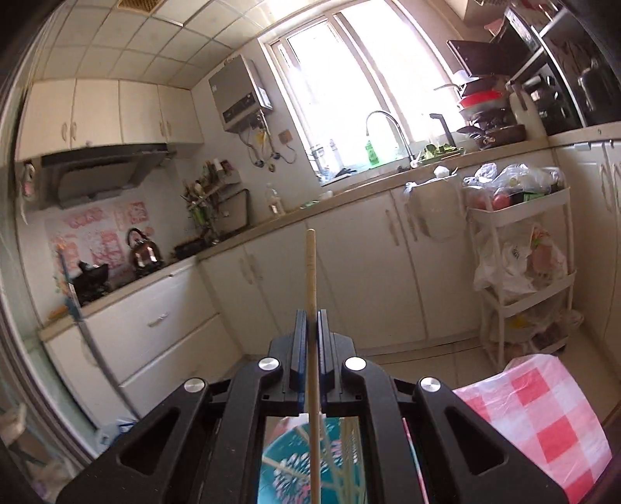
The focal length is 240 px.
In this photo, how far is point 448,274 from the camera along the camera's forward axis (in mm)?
816

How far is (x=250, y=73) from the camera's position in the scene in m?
1.227

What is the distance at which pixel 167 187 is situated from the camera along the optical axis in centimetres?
171.9

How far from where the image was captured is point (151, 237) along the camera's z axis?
1.543 meters

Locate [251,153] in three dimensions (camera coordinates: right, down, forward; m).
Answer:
(-0.436, -0.757, 1.552)

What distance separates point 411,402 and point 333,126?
1.616 meters

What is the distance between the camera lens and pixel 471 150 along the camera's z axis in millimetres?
745

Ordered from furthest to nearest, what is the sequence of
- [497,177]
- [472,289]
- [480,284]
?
[472,289] > [480,284] > [497,177]

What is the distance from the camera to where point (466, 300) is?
81.1cm

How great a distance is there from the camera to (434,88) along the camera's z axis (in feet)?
3.480

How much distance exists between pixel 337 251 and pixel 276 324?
0.549 m

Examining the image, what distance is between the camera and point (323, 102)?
1.361 metres

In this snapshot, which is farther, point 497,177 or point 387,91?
point 387,91

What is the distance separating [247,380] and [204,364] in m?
1.354

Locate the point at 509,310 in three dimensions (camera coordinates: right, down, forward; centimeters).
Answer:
(58.1, 15.0, 51.4)

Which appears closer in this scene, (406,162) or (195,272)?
(406,162)

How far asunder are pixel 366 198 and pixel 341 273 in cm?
32.7
